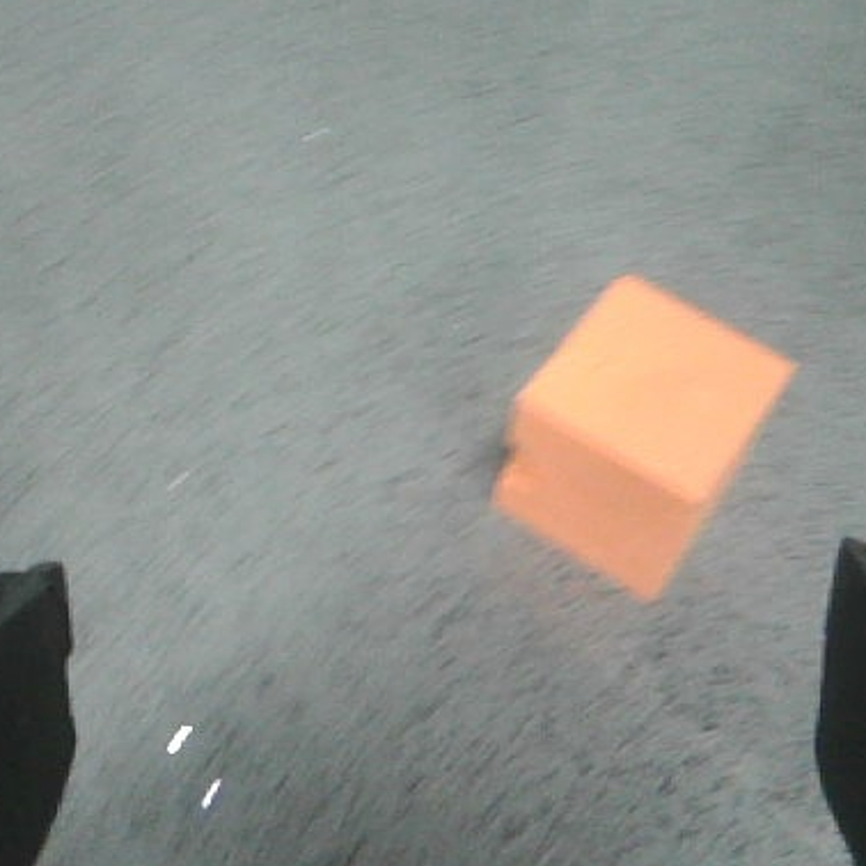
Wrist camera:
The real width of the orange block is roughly 2.4 inches.
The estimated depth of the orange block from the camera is 12.4 inches.
